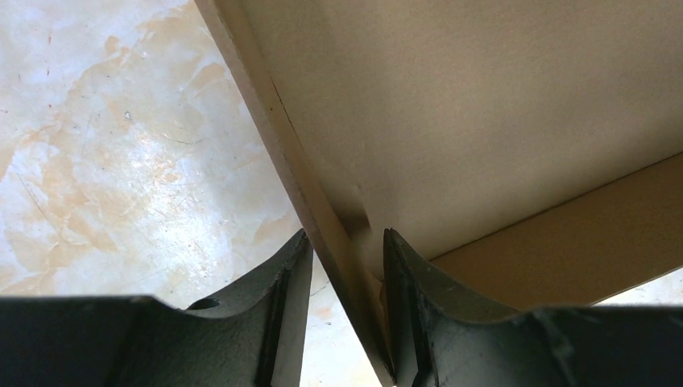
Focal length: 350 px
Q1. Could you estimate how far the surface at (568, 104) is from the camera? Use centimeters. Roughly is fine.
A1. 15 cm

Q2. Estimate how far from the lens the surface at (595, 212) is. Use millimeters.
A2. 158 mm

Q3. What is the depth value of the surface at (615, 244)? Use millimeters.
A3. 144 mm

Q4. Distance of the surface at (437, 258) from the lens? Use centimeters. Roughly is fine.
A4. 17 cm

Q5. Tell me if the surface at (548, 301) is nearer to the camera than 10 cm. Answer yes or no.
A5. no

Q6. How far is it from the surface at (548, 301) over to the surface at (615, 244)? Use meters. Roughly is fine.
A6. 0.04 m

